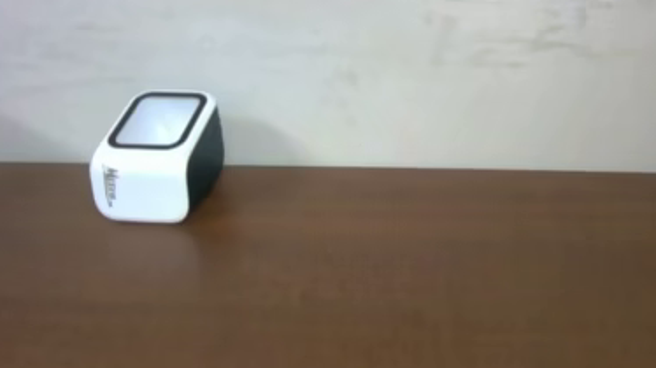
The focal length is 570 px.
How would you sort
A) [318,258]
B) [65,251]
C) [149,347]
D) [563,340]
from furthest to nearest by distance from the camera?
[65,251], [318,258], [149,347], [563,340]

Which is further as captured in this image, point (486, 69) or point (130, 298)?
point (486, 69)

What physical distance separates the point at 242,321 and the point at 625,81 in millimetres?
438

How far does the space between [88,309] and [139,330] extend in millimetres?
54

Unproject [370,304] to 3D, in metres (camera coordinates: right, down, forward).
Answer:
(0.032, 0.088, 0.409)

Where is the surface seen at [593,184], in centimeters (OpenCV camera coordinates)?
(27.8, 0.0, 56.5)

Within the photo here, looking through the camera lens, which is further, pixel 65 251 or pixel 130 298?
pixel 65 251

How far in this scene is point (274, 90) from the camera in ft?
2.044

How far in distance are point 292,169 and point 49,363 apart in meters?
0.329

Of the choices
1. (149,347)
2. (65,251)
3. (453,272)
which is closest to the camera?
(149,347)

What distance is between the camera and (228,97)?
25.06 inches

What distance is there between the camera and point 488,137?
0.602 meters

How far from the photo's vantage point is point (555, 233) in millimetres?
480

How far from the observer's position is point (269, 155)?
0.657 m

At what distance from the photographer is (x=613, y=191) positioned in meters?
0.549

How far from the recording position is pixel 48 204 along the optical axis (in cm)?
60.6

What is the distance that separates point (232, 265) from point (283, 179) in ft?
0.560

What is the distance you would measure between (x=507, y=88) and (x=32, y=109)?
51.7cm

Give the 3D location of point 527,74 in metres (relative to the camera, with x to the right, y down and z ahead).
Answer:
(0.203, -0.112, 0.566)

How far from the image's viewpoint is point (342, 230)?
51.4 cm

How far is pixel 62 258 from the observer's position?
0.504 meters

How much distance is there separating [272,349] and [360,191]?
0.807ft

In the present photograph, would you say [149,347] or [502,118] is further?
[502,118]
